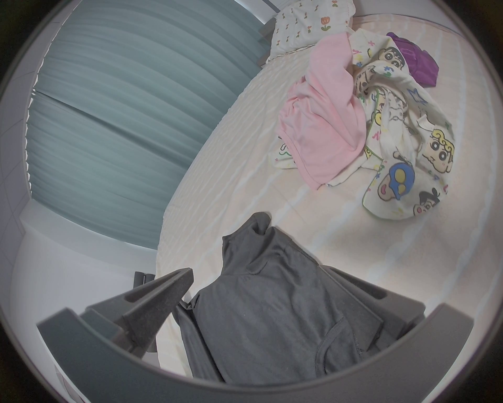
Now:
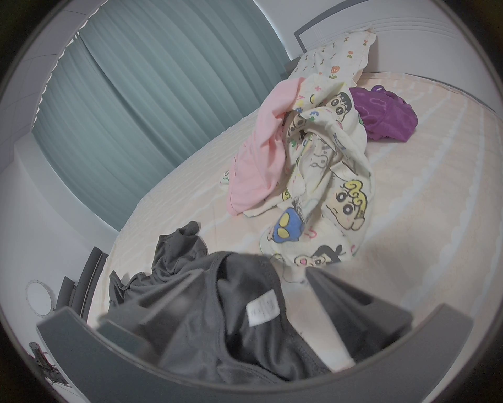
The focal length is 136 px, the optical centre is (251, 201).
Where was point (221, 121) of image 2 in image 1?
[217, 108]
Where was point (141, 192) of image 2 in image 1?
[162, 205]
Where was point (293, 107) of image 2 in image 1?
[353, 61]
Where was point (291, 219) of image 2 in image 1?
[407, 173]
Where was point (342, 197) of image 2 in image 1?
[436, 145]
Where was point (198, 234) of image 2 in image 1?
[272, 224]
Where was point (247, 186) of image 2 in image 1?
[328, 153]
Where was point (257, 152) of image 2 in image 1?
[338, 113]
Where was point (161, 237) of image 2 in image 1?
[225, 238]
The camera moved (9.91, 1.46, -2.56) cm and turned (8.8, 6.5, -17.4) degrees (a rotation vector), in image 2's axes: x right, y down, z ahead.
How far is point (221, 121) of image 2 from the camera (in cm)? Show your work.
Match in image 1: (217, 108)
Lens distortion: too large to triangulate
Estimated depth ≈ 123.4 cm
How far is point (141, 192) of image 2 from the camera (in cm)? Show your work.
Match in image 1: (162, 205)
Lens distortion: too large to triangulate
Estimated depth ≈ 148.8 cm
